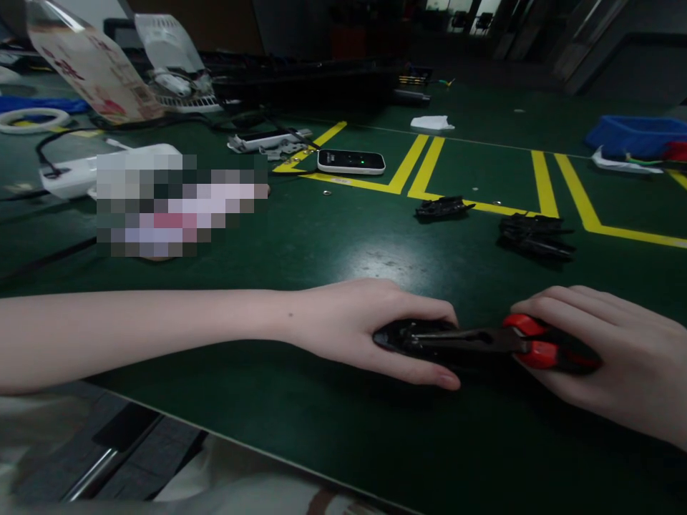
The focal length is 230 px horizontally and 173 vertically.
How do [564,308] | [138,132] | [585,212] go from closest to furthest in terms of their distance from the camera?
[564,308]
[585,212]
[138,132]

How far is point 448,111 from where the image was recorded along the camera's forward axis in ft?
1.785

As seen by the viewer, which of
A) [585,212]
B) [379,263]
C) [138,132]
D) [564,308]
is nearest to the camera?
[564,308]

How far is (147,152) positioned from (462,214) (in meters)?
0.452

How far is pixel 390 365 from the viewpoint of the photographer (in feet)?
0.420

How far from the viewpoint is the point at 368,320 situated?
0.136m

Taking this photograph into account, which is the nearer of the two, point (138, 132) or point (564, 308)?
point (564, 308)

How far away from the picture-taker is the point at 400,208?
286 millimetres

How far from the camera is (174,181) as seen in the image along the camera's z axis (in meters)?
0.364

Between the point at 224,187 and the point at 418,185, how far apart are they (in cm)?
25.6

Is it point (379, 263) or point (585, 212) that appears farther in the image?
point (585, 212)

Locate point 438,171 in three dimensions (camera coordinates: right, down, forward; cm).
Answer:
(15.1, -18.2, 35.5)

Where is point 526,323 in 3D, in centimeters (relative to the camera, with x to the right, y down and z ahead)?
(11.5, 5.5, 13.7)

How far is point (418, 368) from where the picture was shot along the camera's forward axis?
4.91 inches

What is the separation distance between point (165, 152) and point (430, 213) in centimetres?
40.3

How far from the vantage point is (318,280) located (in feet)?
0.710

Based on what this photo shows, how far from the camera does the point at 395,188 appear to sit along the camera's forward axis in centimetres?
31.7

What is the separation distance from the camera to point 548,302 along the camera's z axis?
0.436ft

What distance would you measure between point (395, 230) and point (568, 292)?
0.534 ft

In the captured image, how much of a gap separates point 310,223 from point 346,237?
0.167 ft

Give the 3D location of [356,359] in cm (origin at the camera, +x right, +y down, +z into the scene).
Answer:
(0.8, 7.9, 13.4)

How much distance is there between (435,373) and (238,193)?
31.3 centimetres
